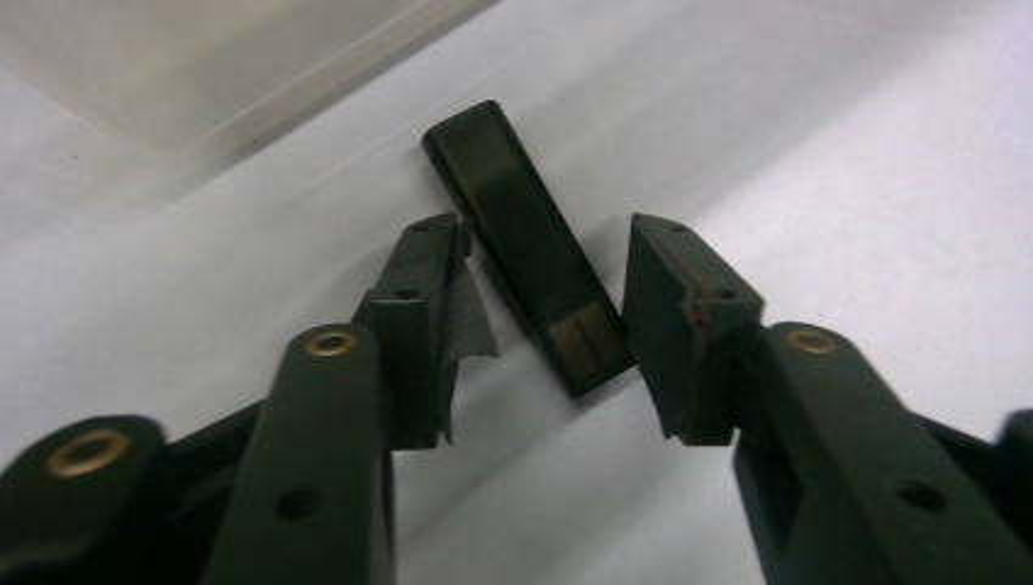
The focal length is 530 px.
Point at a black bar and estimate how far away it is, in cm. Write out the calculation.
Position in the image: (529, 244)
Edge pixels: (454, 115), (606, 382)
Span in the image = √((606 − 454)² + (382 − 115)²) = 307 px
Real span ≈ 6.1 cm
Depth = focal length × real span / span in the image = 530 × 6.1 / 307 = 10.5 cm
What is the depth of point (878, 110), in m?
0.119
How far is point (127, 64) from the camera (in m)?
0.116
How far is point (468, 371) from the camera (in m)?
0.105
